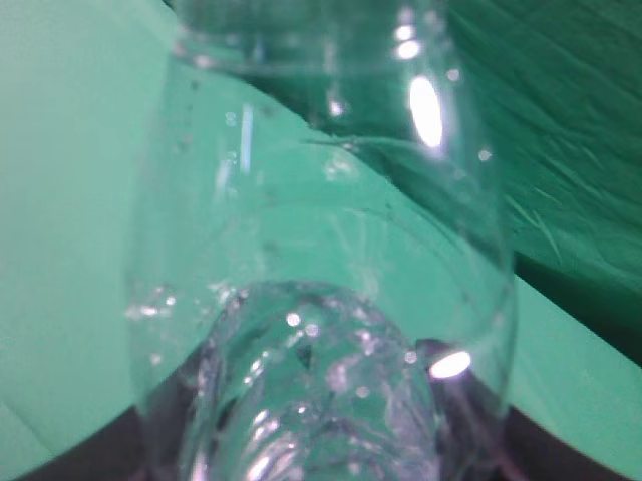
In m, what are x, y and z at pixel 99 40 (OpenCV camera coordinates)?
(-0.223, -0.183, 0.497)

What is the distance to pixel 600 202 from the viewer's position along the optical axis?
16.77 inches

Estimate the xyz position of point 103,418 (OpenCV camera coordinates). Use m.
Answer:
(-0.123, 0.110, 0.279)

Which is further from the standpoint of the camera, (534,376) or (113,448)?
(534,376)

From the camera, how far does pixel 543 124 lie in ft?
1.395

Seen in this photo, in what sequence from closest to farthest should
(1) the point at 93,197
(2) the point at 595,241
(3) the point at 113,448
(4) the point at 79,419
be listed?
(3) the point at 113,448
(4) the point at 79,419
(1) the point at 93,197
(2) the point at 595,241

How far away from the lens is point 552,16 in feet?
1.266

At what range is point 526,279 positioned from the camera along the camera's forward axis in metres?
0.484

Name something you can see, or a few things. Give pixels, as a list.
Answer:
- bottle [321, 251]

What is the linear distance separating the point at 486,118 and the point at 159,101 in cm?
30.1

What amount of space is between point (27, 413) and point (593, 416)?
1.270 feet

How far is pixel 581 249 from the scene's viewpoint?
44.7cm

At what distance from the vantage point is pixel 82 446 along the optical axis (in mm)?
72

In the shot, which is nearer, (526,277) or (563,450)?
(563,450)

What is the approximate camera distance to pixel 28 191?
35.9cm

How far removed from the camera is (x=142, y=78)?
0.479 metres

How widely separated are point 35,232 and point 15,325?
7.1 cm

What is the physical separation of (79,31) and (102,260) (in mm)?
282
